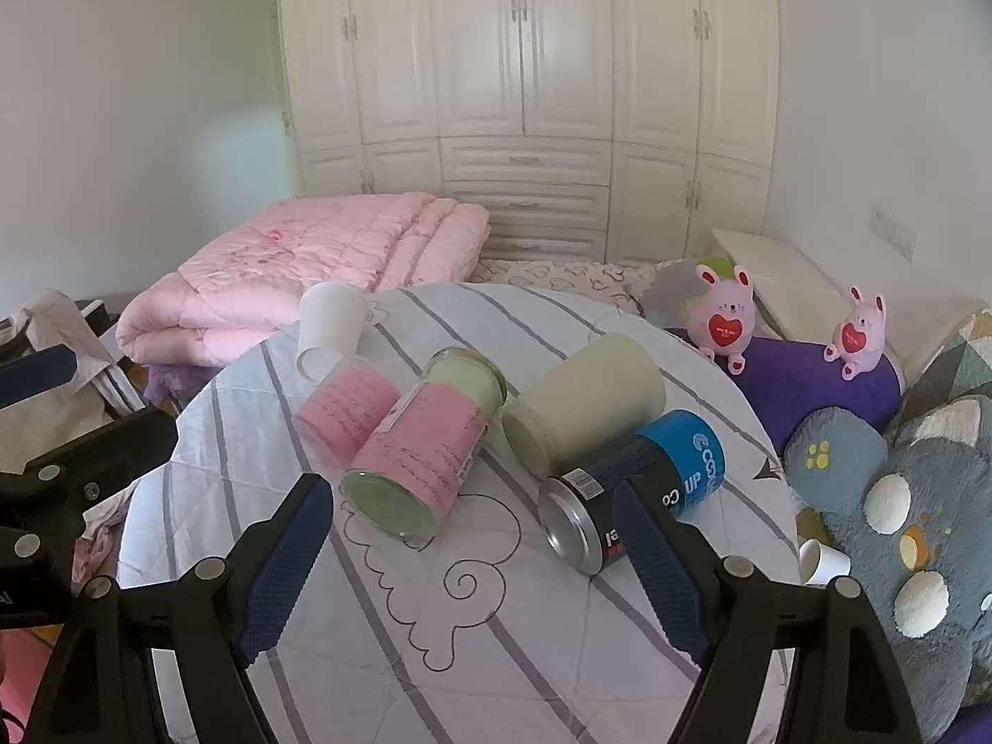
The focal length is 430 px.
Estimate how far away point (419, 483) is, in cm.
23.2
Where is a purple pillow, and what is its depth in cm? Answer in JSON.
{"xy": [787, 380], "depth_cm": 59.0}
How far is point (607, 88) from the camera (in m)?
1.490
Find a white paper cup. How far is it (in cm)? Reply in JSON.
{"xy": [333, 310], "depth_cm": 38.7}
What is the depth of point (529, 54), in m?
1.475
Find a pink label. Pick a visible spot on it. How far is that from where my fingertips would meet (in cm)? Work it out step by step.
Where the fingertips would meet: pixel (474, 487), depth ≈ 12.9 cm
Pink label: pixel (422, 446), depth ≈ 24.8 cm
Forward = object depth - fingertip depth = 24.8 - 12.9 = 11.9 cm
Right of the fingertips ≈ -2.9 cm
Down from the fingertips ≈ 0.9 cm
Distance = √(forward² + right² + down²) = √(11.9² + (-2.9)² + 0.9²) = 12.3 cm
